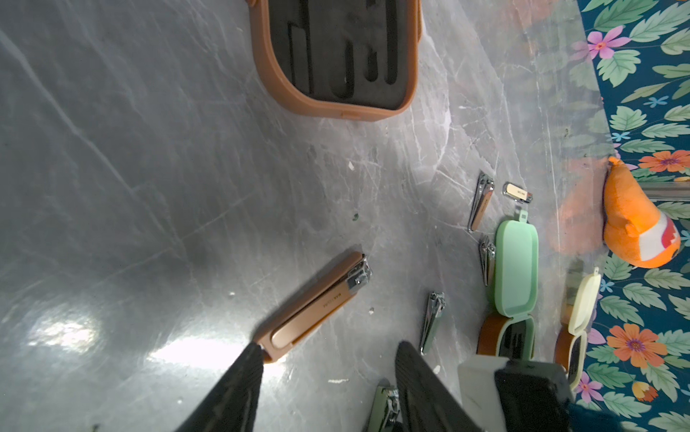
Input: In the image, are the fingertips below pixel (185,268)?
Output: Yes.
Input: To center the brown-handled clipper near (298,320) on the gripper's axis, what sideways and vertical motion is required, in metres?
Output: 0.021 metres to the left, then 0.026 metres down.
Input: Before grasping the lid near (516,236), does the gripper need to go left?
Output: No.
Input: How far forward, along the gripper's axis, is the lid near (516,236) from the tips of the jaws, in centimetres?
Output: 20.3 centimetres.
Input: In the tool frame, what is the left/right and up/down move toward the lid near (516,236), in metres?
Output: 0.236 metres to the right, then 0.071 metres down.
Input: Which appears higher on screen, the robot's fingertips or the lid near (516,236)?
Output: The lid near (516,236).
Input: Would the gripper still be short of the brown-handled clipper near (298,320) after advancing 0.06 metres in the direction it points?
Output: No.
